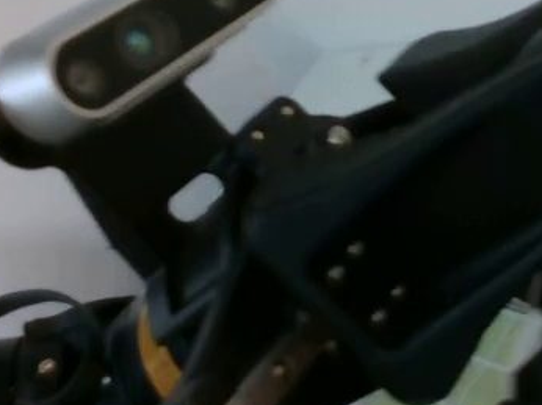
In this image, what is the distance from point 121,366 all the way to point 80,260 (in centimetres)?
86.2

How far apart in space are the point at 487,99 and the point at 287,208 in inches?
1.54

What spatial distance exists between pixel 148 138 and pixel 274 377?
7.6 centimetres

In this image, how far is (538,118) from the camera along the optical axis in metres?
0.152

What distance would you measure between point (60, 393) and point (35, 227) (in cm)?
82.1

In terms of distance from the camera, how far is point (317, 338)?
0.595ft

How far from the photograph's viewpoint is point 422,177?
157mm

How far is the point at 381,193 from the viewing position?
0.159 m

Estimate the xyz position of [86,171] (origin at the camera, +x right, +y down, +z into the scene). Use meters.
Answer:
(-0.043, -0.007, 0.227)

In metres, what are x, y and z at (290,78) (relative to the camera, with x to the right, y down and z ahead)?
(0.025, -0.156, 1.198)

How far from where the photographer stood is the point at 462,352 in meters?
0.160

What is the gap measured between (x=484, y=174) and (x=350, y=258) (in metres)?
0.027

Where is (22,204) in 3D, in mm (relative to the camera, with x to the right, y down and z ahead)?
(-265, 2, 1053)

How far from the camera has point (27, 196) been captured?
1.055 m

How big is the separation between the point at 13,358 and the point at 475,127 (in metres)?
0.171

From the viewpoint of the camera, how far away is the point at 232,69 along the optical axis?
116.1 cm

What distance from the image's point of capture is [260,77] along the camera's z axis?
1.179 metres

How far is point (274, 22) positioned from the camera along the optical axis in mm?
1178
